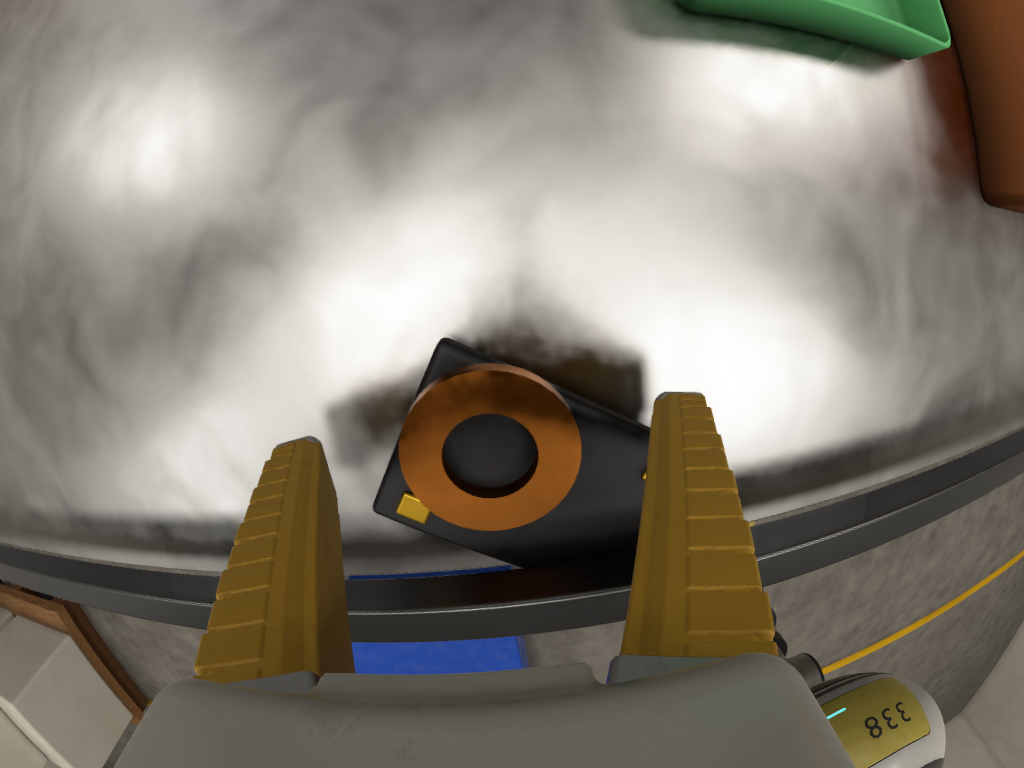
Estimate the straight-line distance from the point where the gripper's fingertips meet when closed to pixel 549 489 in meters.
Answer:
0.03

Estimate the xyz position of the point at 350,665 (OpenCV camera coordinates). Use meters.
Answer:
(-0.035, 0.062, 0.083)

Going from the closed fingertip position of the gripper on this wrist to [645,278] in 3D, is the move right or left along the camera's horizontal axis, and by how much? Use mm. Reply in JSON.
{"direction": "right", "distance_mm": 61}

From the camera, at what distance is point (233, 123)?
0.15m

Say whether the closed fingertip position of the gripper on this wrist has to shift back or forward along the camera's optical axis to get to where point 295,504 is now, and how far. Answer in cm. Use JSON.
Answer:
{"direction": "back", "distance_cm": 5.6}

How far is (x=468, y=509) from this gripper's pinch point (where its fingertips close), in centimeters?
2.8

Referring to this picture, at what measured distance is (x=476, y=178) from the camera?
0.523 ft

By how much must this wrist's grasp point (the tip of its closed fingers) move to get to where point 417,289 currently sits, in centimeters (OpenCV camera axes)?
(-2.7, -6.0, 0.4)

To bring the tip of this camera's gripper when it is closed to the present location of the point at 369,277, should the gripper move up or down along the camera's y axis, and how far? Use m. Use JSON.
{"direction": "up", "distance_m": 0.066}

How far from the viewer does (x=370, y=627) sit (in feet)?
0.53

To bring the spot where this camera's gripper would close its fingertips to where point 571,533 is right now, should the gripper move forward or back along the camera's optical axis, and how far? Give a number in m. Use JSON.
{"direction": "forward", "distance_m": 0.023}

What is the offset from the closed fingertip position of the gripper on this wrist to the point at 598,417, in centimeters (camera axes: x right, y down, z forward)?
(4.2, -1.1, 0.8)

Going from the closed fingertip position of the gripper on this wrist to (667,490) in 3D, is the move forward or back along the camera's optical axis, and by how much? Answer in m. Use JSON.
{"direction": "back", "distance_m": 0.069}

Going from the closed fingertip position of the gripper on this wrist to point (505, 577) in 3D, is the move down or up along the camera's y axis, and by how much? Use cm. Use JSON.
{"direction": "down", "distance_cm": 5.3}

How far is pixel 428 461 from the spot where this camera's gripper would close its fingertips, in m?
0.02

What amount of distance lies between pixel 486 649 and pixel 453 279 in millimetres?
1130

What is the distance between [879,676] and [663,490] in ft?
1.62

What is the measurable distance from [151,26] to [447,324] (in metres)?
0.22

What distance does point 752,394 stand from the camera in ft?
0.61

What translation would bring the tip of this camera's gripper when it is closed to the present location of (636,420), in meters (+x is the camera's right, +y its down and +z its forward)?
(0.061, -0.009, 0.022)
